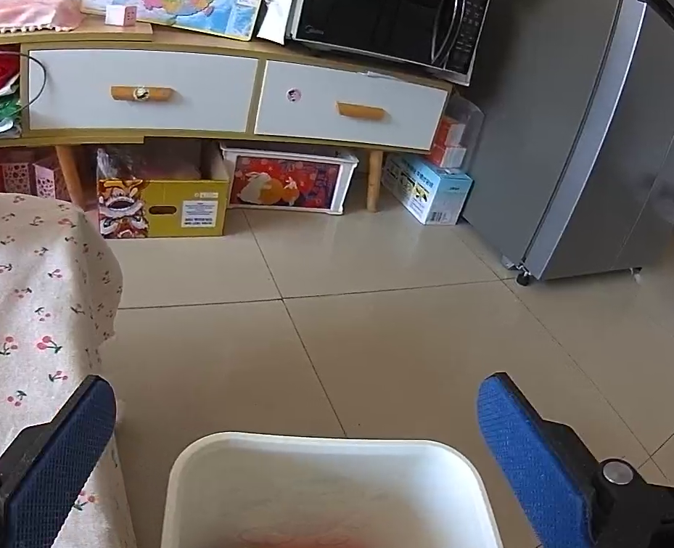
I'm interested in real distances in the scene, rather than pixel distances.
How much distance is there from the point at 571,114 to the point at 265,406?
89.5cm

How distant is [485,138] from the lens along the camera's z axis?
1.152 metres

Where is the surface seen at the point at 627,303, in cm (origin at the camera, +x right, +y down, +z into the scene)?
(90.4, 9.8, 117.8)

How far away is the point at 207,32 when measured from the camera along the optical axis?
858 mm

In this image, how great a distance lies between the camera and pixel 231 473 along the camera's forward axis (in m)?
0.289

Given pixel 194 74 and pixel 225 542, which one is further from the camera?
pixel 194 74

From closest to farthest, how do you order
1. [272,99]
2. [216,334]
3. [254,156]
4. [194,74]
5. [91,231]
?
[91,231] < [216,334] < [194,74] < [272,99] < [254,156]

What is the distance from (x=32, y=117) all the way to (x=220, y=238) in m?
0.477

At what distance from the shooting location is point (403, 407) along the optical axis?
687 mm

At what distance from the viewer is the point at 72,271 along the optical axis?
11.99 inches

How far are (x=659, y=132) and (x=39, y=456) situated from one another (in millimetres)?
1329

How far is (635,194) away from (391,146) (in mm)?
711

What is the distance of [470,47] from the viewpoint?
0.922 meters

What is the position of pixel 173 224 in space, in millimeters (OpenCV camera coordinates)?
(-334, -100, 873)

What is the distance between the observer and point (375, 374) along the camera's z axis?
0.733m

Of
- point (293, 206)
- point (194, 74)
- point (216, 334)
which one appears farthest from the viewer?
point (293, 206)

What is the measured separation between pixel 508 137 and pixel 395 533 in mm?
1003

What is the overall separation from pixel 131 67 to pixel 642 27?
41.67 inches

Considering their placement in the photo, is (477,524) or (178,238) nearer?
(477,524)

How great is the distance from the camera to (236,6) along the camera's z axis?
85.4cm

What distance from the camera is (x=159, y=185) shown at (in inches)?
32.21

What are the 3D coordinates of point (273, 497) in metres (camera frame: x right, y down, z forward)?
(-0.047, 0.177, 0.320)

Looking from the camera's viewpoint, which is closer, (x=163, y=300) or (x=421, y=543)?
(x=421, y=543)
